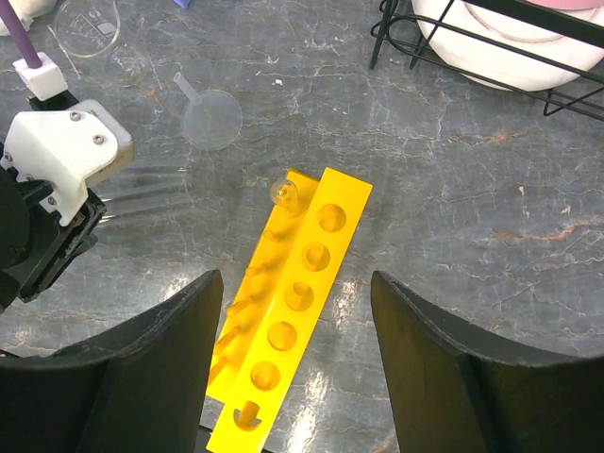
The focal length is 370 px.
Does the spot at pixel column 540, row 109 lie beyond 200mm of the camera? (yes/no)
yes
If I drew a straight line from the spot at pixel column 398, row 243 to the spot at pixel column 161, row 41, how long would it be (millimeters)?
323
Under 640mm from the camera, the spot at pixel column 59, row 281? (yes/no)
yes
